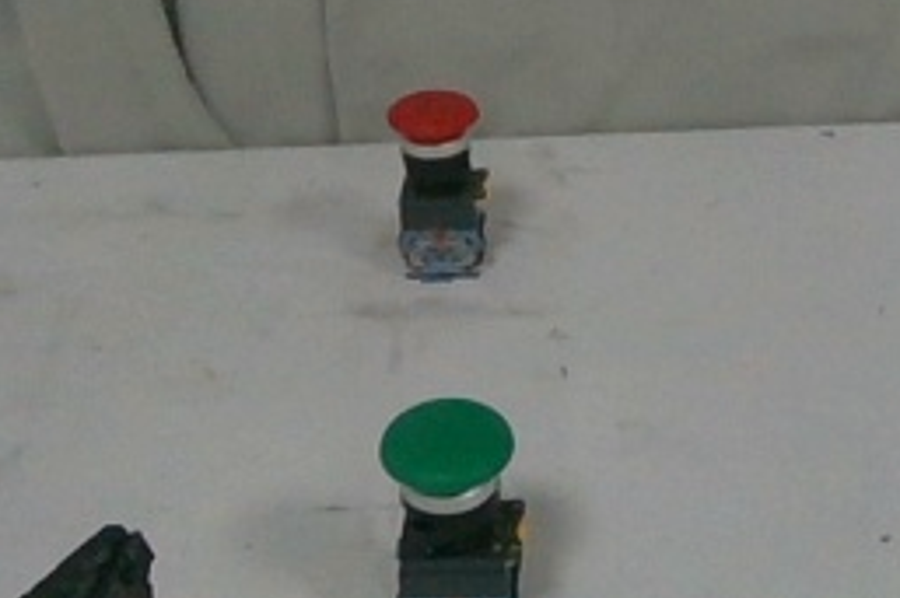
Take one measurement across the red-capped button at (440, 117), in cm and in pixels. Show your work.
Real size ≈ 3.7 cm
Opposite edges: (386, 117), (478, 117)
Size in the image = 478 - 386 = 92 px
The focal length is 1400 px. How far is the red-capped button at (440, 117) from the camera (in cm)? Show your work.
Depth = focal length * real size / size in the image = 1400 * 3.7 / 92 = 56.3 cm
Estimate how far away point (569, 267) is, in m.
0.610
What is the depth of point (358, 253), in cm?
62.2
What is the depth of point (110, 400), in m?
0.538
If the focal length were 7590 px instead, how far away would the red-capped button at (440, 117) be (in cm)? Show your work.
Depth = focal length * real size / size in the image = 7590 * 3.7 / 92 = 305.2 cm
